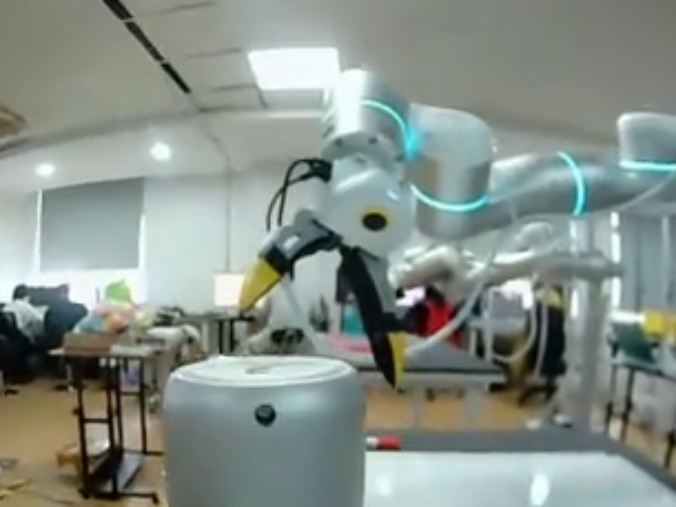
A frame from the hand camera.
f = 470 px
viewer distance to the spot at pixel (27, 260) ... 5.2 m
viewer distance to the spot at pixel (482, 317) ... 4.7 m
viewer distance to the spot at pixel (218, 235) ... 5.2 m
